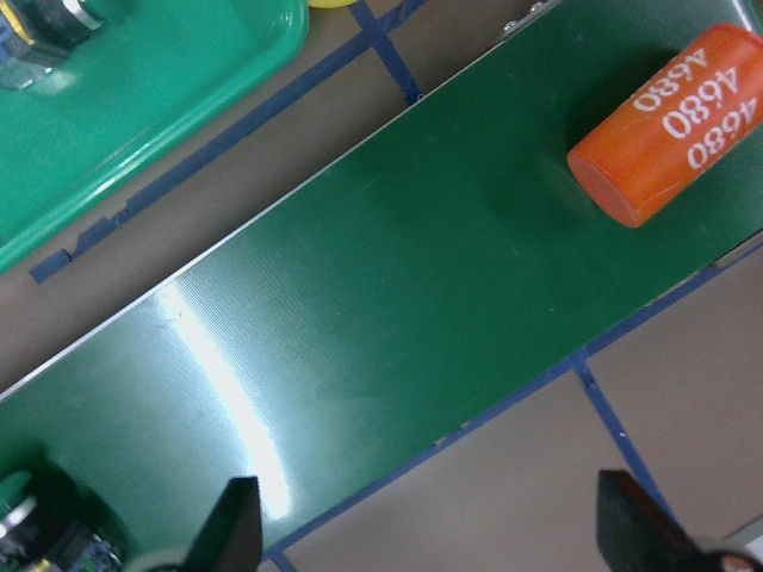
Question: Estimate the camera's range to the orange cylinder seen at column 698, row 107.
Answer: It's 23.2 cm away.

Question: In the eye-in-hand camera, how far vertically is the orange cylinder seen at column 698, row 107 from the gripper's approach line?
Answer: You need 12.4 cm up.

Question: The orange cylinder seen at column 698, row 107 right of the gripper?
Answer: yes

